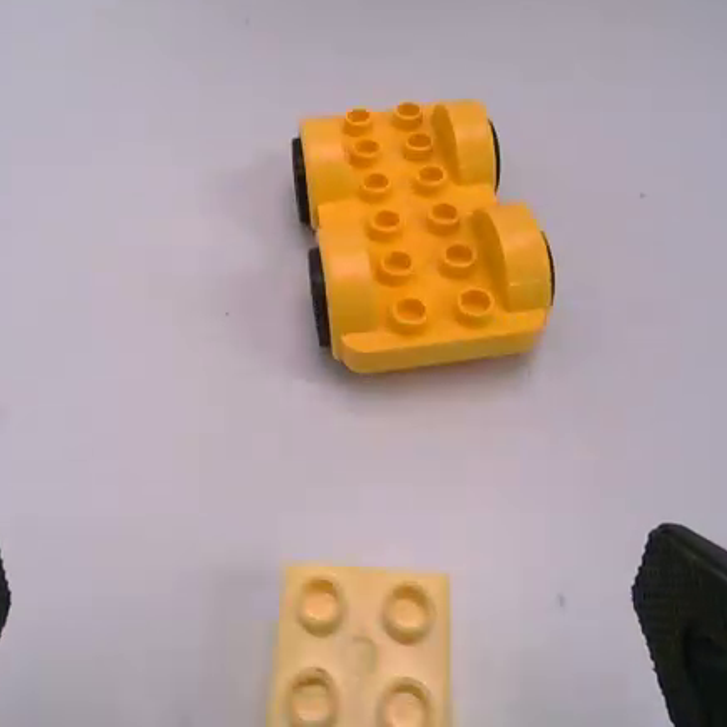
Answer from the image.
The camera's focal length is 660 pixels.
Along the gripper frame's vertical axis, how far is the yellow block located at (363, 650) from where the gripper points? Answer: Move 3.2 cm down.
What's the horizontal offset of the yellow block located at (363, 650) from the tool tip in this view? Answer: Something like 0.7 cm right.
